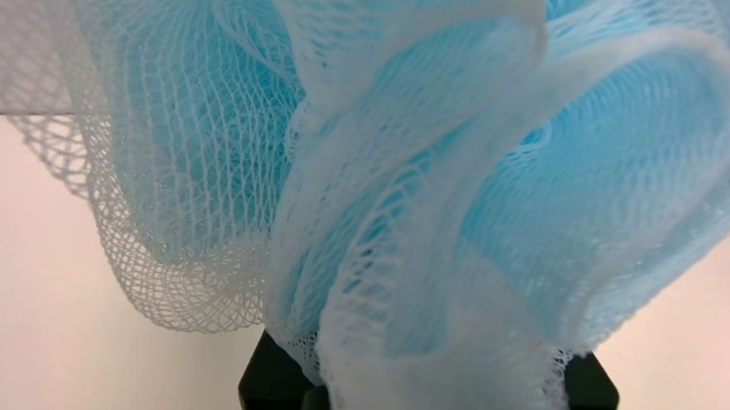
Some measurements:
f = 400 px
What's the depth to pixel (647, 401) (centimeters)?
Approximately 28.4 centimeters.
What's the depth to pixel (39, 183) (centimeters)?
Approximately 29.1 centimeters.
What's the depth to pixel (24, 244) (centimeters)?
Approximately 28.1 centimeters.
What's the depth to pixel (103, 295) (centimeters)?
Approximately 27.7 centimeters.
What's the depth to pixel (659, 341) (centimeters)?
Approximately 29.5 centimeters.
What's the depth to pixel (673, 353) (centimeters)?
Approximately 29.3 centimeters.
